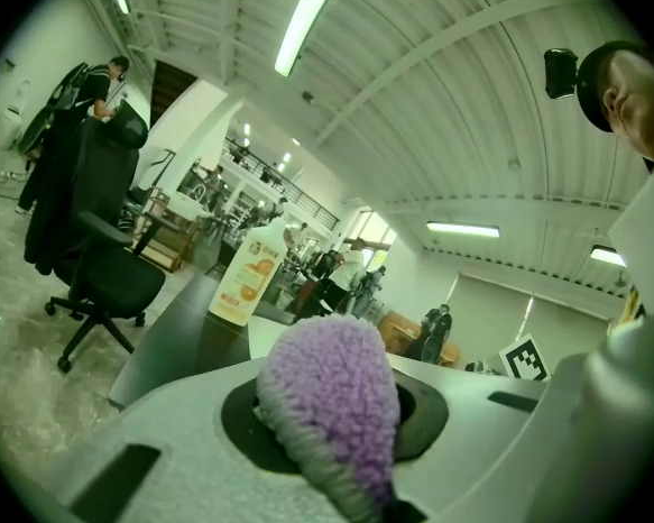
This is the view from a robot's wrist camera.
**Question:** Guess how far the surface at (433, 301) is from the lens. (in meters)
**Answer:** Roughly 3.81 m from the viewpoint.

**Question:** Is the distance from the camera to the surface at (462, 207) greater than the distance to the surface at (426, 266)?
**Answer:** no

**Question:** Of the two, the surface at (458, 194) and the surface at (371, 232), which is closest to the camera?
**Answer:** It looks like the surface at (458, 194) is nearer.

